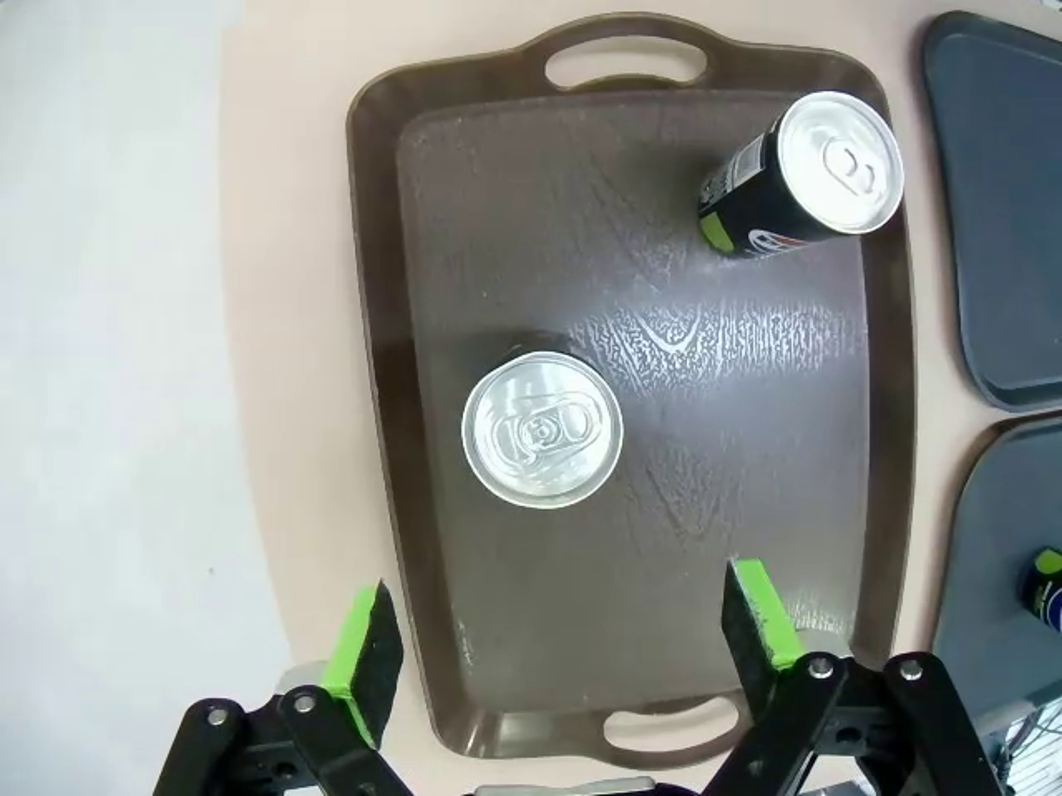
Planning a pinch grasp: is the grey-patterned can at [543, 427] narrower than the 2 centimeters finger gap?
Answer: no
What depth does the camera see the Pepsi can at [805, 176] at?
Answer: 17.7 centimeters
For this photo, is the grey-patterned can at [543, 427] or the brown tray at [666, 413] closer to the camera?
Answer: the grey-patterned can
